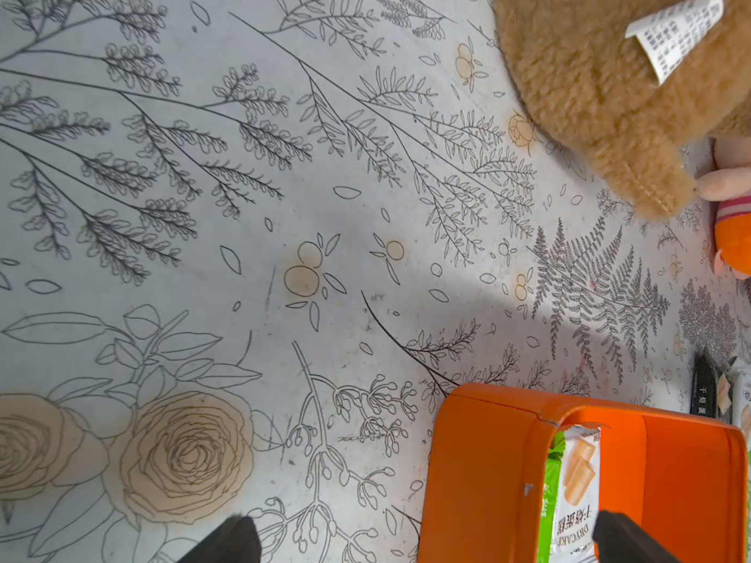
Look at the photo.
the storage box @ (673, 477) sideways distance from gripper (millimeters; use signs: + is right): +169
sideways alignment to the brown teddy bear (millimeters; positive means right): +76
the brown teddy bear vert. offset from the tool axis, wrist cam (millimeters; count down as positive): -105
